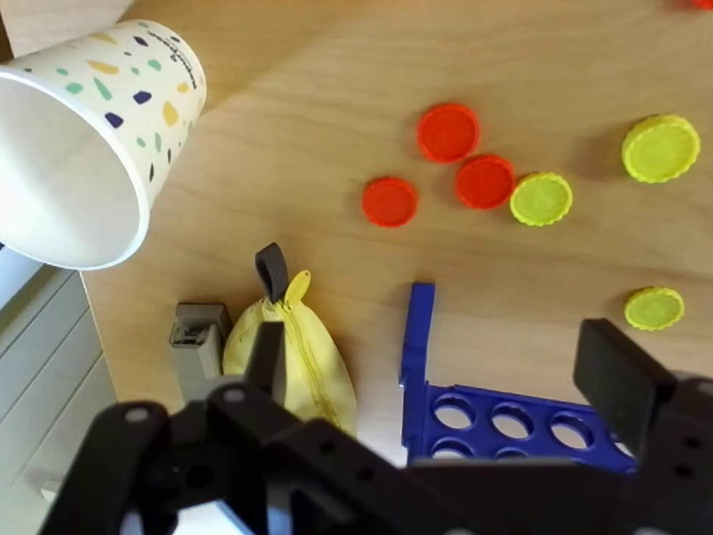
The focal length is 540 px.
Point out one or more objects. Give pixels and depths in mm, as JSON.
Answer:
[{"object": "blue gameboard", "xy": [541, 425], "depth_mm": 337}, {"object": "red chip", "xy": [484, 180], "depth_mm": 301}, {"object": "wooden table", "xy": [313, 81], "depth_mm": 283}, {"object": "yellow zippered pouch", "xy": [316, 365], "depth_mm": 382}]

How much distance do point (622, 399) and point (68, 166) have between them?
248 mm

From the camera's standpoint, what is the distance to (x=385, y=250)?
350 millimetres

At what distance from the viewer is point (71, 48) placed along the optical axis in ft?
0.706

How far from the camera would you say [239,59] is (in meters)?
0.281

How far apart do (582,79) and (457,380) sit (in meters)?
0.239

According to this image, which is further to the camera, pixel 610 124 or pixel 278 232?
pixel 278 232

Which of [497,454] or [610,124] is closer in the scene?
[610,124]

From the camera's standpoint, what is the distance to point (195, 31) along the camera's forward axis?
0.275m

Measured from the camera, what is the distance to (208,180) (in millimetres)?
334

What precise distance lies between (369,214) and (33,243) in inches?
6.96

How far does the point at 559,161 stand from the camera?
0.294 m

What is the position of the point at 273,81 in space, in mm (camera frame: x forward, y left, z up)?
(286, 44, 98)

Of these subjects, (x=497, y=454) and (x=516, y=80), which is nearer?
(x=516, y=80)

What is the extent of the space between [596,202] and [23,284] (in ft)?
2.960

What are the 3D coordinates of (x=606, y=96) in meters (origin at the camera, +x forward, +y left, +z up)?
(0.269, -0.120, 0.082)

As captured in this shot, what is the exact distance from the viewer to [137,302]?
41.7 centimetres

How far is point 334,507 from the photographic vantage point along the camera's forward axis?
82 millimetres
